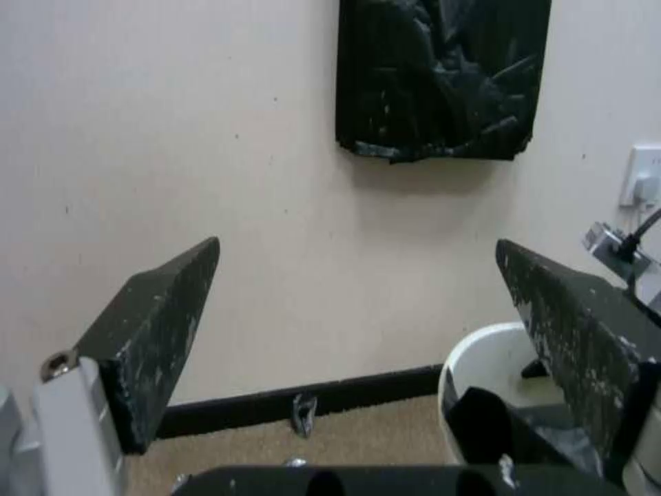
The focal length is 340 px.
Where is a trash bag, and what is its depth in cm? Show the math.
Position in the image: (439, 76)
Endpoints: (337, 80), (540, 80)
Apparent span = 540 - 337 = 203 px
True span ~ 30.8 cm
Depth = focal length * true span / apparent span = 340 * 30.8 / 203 = 51.6 cm
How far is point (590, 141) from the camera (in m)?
0.609
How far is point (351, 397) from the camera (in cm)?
69.8
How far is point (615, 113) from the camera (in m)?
0.598
